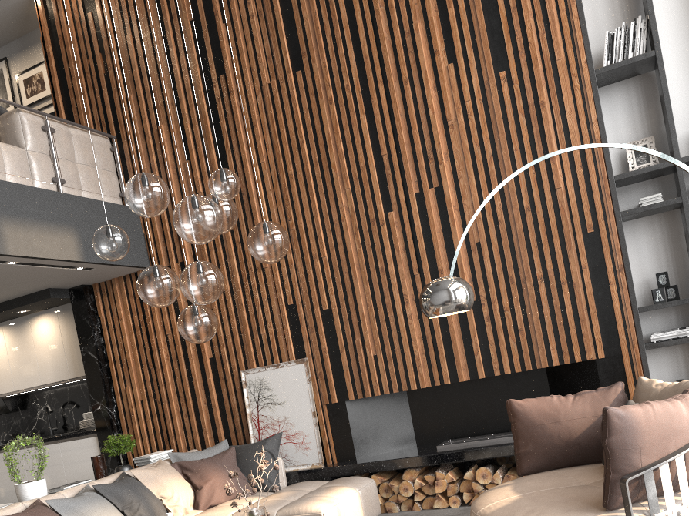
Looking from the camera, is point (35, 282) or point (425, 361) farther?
point (35, 282)

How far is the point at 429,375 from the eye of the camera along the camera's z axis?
5623mm

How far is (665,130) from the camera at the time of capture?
5.53 m

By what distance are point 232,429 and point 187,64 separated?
3487 mm

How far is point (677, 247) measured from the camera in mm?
5403

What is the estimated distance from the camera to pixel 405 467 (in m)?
5.46

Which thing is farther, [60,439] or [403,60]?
[60,439]

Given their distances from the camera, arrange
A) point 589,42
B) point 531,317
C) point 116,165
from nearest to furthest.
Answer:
1. point 531,317
2. point 589,42
3. point 116,165

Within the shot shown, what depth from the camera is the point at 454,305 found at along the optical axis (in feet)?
12.6

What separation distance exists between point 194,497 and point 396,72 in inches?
153

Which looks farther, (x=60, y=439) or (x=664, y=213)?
(x=60, y=439)

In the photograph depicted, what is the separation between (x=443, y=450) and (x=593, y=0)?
3822mm

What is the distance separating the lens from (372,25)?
19.8ft

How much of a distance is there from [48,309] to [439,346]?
4463 millimetres

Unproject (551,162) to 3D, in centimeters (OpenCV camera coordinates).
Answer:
(157, -71, 534)

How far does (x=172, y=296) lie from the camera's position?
3.77m

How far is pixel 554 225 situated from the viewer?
5309 millimetres

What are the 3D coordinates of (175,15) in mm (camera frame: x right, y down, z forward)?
(-1593, -2246, 6875)

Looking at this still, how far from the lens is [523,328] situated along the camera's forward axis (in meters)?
5.32

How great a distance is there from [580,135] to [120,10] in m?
4.63

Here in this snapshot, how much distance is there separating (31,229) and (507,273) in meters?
3.86

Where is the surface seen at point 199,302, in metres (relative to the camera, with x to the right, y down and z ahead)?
(-0.78, 0.24, 3.65)

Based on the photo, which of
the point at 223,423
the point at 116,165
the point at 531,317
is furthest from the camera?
the point at 116,165
